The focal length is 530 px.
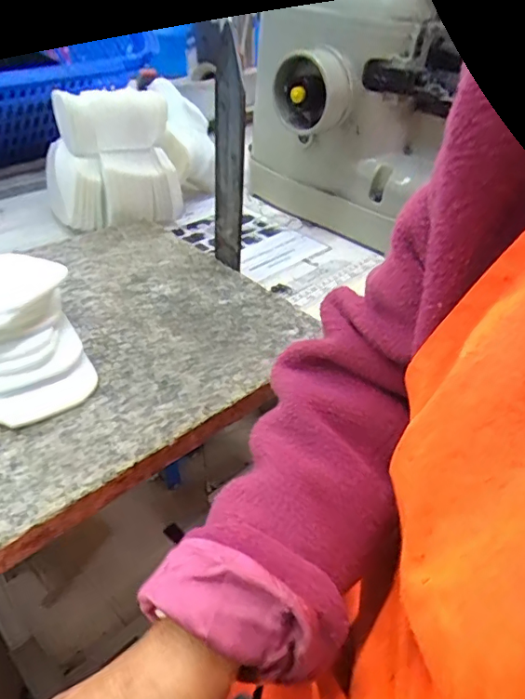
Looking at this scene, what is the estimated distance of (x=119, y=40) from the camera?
78.3cm

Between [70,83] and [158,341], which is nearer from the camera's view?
[158,341]

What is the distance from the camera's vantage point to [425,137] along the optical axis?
62.9cm

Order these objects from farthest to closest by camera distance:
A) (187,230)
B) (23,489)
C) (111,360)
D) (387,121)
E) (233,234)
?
(187,230) > (387,121) > (233,234) > (111,360) > (23,489)

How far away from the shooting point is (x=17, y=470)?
331mm

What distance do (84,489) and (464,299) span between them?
0.243 meters

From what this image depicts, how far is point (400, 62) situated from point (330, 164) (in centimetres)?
14.2

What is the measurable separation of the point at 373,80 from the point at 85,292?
37.9cm

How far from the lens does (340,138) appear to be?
649mm

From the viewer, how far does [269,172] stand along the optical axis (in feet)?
2.195

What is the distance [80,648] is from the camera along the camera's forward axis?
0.938m

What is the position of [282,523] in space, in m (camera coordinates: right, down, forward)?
(0.009, 0.082, 0.250)

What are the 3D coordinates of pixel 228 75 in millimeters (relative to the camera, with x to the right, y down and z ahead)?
(-29, -232, 452)

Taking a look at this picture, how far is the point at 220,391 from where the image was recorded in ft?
1.313

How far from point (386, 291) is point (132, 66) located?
716 mm

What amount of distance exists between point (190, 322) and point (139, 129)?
0.888 ft

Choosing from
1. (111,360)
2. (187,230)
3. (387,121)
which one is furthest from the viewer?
(187,230)

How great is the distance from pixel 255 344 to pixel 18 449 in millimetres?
196

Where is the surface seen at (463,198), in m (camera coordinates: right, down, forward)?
(0.077, -0.058, 0.204)

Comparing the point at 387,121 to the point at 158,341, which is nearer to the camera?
the point at 158,341

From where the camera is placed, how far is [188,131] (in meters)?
0.695

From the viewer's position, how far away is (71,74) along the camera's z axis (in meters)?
0.692

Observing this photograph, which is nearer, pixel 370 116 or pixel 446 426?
pixel 446 426
